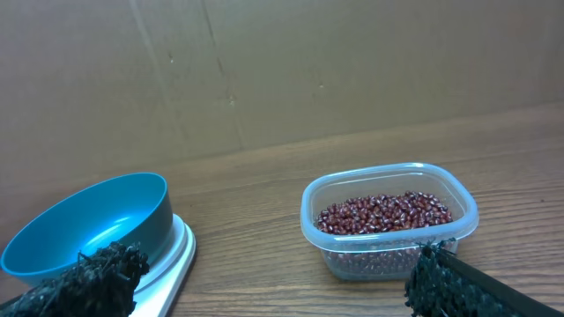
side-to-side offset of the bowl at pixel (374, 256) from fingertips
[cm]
8 to the right

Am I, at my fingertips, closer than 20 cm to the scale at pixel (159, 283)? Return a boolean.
false

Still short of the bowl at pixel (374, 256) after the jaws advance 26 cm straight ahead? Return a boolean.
false

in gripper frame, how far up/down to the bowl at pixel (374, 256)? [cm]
11 down

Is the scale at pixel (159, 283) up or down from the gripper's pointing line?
down

